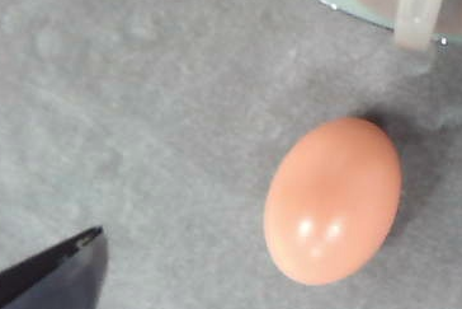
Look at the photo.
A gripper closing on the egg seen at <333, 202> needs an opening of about 4 centimetres.
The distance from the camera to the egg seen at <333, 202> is 18 centimetres.
